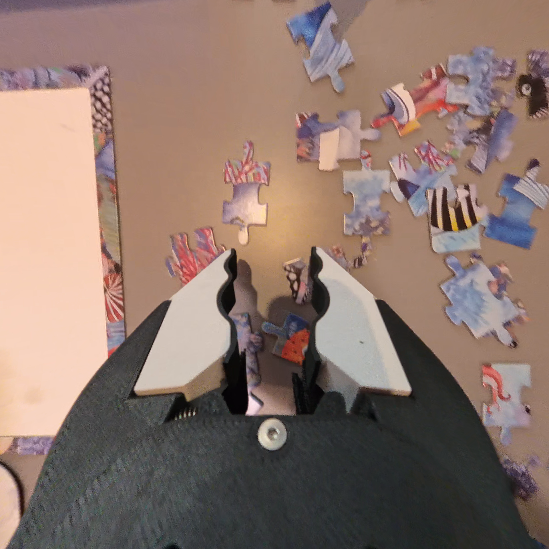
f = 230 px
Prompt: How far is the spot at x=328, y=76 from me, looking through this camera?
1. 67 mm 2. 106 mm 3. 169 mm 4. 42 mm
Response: 3

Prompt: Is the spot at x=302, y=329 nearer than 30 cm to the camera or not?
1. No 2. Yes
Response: 2

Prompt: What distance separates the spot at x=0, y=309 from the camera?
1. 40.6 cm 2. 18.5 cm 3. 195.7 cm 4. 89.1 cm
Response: 2

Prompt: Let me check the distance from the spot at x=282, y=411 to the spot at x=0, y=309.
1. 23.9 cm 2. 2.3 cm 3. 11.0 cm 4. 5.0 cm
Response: 1

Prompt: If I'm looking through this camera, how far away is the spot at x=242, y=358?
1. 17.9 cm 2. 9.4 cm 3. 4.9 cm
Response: 1

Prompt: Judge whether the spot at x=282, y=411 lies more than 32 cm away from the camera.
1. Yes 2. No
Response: 2

